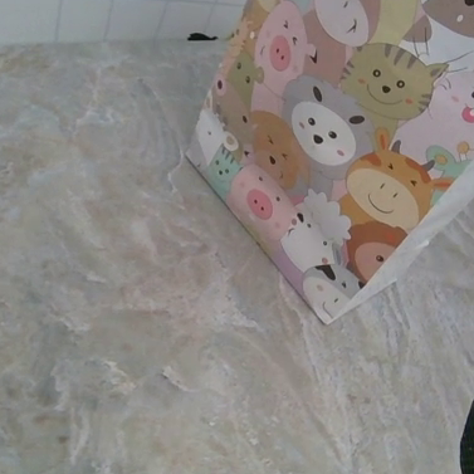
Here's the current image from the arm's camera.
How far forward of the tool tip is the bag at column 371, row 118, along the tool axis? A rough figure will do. That'd be 24 centimeters.
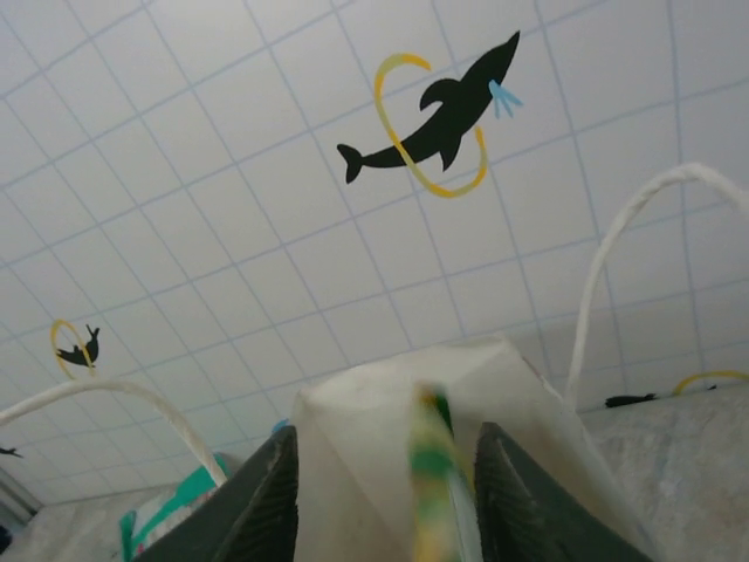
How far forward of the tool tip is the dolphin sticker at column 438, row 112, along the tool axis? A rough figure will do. That'd be 33 centimeters.
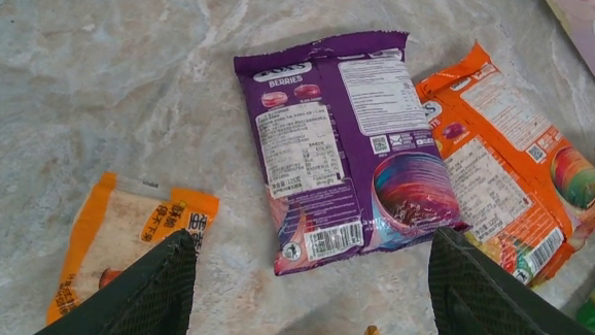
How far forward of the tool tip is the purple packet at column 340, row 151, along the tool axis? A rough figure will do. That'd be 15 centimeters.
